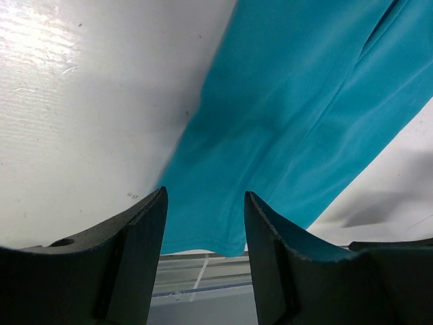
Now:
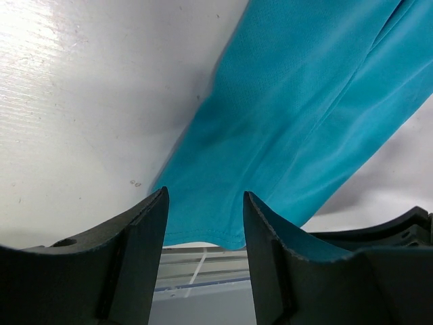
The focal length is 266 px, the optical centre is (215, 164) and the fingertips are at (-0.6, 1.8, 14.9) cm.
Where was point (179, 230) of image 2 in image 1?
[176, 239]
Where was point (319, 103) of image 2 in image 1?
[309, 113]
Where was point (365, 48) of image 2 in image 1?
[352, 58]
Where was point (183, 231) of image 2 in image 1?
[181, 240]
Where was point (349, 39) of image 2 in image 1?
[335, 51]
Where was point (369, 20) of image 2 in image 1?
[353, 32]
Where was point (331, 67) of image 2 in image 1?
[318, 79]
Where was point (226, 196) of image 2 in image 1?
[223, 204]
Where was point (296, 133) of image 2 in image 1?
[287, 144]
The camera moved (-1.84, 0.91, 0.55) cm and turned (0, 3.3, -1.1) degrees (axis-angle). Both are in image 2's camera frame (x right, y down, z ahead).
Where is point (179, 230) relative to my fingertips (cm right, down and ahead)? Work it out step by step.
Match in image 1: (176, 239)
Lens distortion: small
With the camera's turn undone = (176, 239) rotated by (0, -3.3, 1.1) degrees = (159, 239)
Parallax in x = 159 − 179 = -20 px
Pixels from centre = 159 − 215 = -56 px
Depth = (focal length × move right − pixels from centre × move ahead) ÷ parallax = (266 × (-1.84) − (-56) × 0.55) ÷ (-20) = (-489.44 − (-30.8)) ÷ (-20) = -458.64 ÷ (-20) = 22.9 cm
Right of the camera ≈ -3.2 cm
Down from the camera ≈ 5.8 cm
Offset = (right, down, depth) − fingertips = (-3.2, 5.8, 22.9) − (-0.6, 1.8, 14.9) = (-2.6, 4.0, 8.0) cm
Is that point where the fingertips would close? no
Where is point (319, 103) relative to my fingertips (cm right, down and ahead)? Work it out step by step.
Match in image 1: (309, 113)
Lens distortion: small
With the camera's turn undone = (309, 113) rotated by (0, -3.3, 1.1) degrees = (293, 116)
Parallax in x = 293 − 319 = -26 px
Pixels from centre = 293 − 215 = 78 px
Depth = (focal length × move right − pixels from centre × move ahead) ÷ parallax = (266 × (-1.84) − 78 × 0.55) ÷ (-26) = (-489.44 − 42.9) ÷ (-26) = -532.34 ÷ (-26) = 20.5 cm
Right of the camera = (x − centre x) × depth ÷ focal length = (319 − 215) × 20.5 ÷ 266 = 8.0 cm
Down from the camera = (y − centre y) × depth ÷ focal length = (103 − 164) × 20.5 ÷ 266 = -4.7 cm
Offset = (right, down, depth) − fingertips = (8.0, -4.7, 20.5) − (-0.6, 1.8, 14.9) = (8.6, -6.5, 5.6) cm
Is that point where the fingertips would close? no
